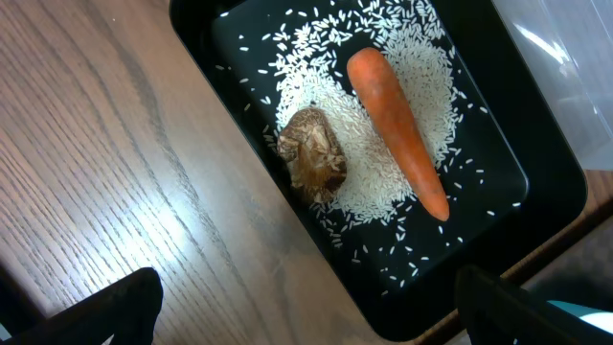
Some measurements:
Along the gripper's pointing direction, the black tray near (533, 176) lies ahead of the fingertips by 155 mm.
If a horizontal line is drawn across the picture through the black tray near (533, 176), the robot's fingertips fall below it.
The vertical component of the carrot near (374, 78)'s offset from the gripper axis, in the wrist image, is 38 mm up.
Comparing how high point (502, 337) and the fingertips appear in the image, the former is lower.
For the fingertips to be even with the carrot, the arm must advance 144 mm.
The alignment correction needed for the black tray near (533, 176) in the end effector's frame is 184 mm right and 42 mm down.
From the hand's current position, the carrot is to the right.
